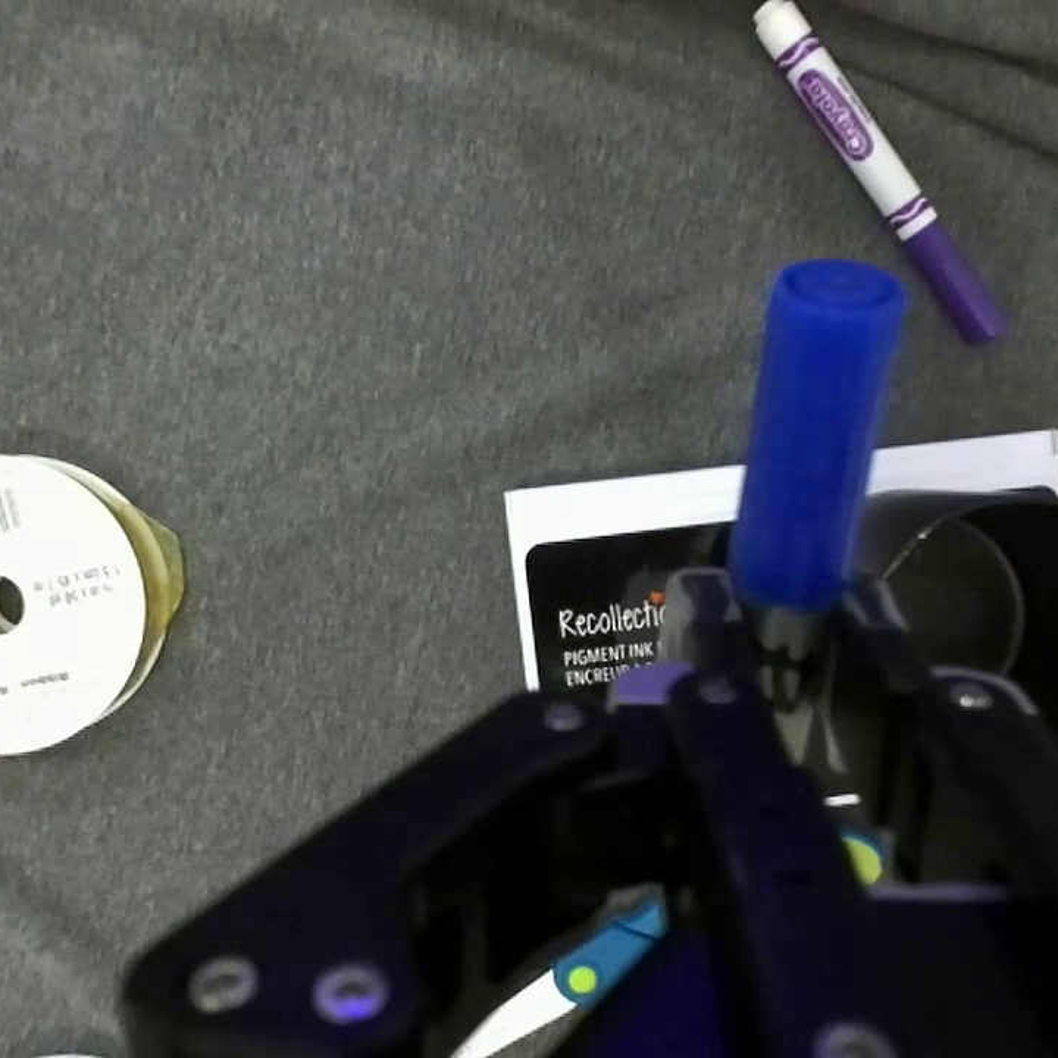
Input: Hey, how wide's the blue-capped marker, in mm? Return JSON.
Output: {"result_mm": 17}
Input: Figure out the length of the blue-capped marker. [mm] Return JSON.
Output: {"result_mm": 51}
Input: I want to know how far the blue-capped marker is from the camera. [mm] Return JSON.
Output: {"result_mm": 147}
